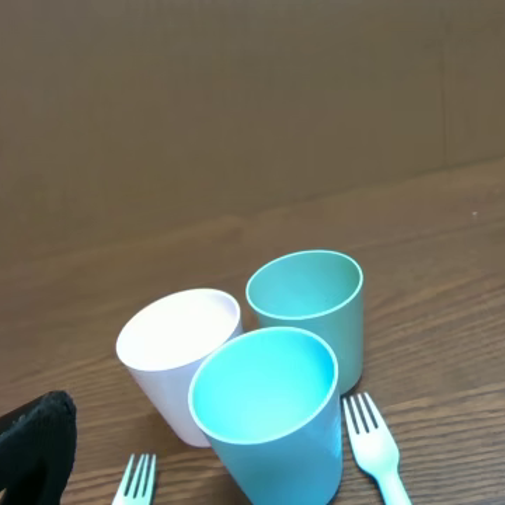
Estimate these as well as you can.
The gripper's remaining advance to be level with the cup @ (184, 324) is 7in.
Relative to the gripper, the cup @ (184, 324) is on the left.
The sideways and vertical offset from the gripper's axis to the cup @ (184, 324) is 3in left and 4in down.
